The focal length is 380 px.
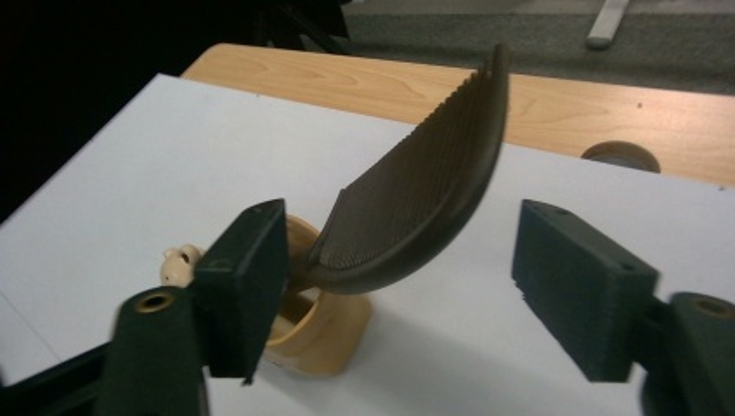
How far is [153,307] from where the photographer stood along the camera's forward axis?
65mm

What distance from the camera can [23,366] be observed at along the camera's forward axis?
0.30 metres

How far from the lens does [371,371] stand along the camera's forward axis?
222 millimetres

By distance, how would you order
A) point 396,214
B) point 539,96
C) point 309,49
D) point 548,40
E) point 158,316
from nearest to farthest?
point 158,316 < point 396,214 < point 539,96 < point 548,40 < point 309,49

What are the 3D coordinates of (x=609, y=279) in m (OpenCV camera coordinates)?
(0.044, 0.013, 0.067)

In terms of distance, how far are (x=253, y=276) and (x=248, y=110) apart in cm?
36.6

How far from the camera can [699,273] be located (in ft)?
0.66

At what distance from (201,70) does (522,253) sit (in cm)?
55.1

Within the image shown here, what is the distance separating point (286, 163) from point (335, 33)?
3.881ft

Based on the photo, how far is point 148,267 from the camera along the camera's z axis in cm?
32.1

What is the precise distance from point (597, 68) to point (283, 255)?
1.32 m

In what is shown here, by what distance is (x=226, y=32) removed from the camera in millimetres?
1300

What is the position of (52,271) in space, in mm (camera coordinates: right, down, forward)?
(-298, 61, 355)

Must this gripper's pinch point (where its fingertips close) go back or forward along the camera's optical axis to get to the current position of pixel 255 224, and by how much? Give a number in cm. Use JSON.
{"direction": "back", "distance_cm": 2.5}

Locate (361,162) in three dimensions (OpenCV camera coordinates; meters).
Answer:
(-0.004, -0.038, 0.315)

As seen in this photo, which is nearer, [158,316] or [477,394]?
[158,316]

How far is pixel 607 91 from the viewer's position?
30.6cm

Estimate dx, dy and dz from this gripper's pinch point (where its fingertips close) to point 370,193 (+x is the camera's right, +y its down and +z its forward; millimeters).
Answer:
(-8, -11, 16)

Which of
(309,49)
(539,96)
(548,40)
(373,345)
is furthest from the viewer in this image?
(309,49)

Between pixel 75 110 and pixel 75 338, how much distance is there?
0.89 meters

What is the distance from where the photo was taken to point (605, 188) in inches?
9.47

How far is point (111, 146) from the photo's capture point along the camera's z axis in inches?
17.54

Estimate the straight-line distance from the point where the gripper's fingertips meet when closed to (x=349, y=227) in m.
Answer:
0.02

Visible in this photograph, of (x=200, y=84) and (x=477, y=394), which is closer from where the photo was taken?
(x=477, y=394)

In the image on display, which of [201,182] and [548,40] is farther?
[548,40]

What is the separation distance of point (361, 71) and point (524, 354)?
32.7cm

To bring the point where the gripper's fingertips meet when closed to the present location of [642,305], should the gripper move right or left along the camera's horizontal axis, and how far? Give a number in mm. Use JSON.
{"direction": "right", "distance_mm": 41}
